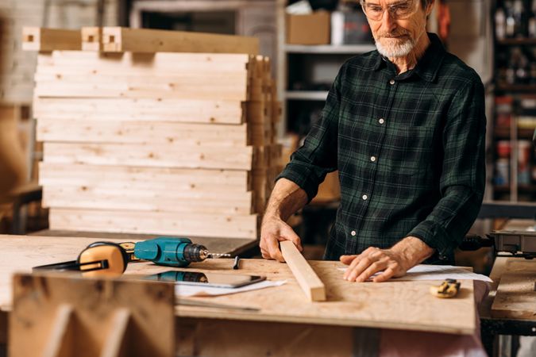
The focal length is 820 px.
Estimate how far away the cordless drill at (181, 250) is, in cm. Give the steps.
Opposite edges: (133, 250), (231, 255)
Actual span ~ 30.8 cm
Span in pixels = sqrt((231 - 133)**2 + (255 - 250)**2) = 98 px
Distance from the camera = focal length * actual span / span in pixels = 820 * 30.8 / 98 = 257.7 cm
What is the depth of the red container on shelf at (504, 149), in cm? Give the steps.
Opposite edges: (503, 140), (503, 157)
Actual span ~ 17.8 cm
Span in pixels = 157 - 140 = 17 px
Distance from the camera = focal length * actual span / span in pixels = 820 * 17.8 / 17 = 858.6 cm
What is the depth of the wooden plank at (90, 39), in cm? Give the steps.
Opposite edges: (91, 26), (91, 51)
Actual span ~ 11.7 cm
Span in pixels = 51 - 26 = 25 px
Distance from the camera = focal length * actual span / span in pixels = 820 * 11.7 / 25 = 383.8 cm
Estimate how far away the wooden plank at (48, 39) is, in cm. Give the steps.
Opposite edges: (21, 39), (81, 39)
Actual span ~ 29.4 cm
Span in pixels = 81 - 21 = 60 px
Distance from the camera = focal length * actual span / span in pixels = 820 * 29.4 / 60 = 401.8 cm
